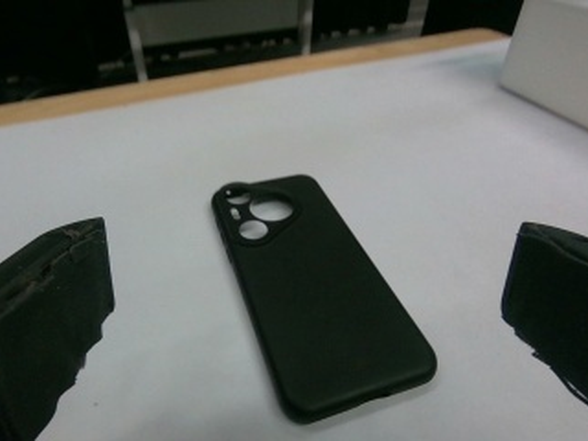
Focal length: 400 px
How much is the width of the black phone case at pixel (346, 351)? About 0.074 m.
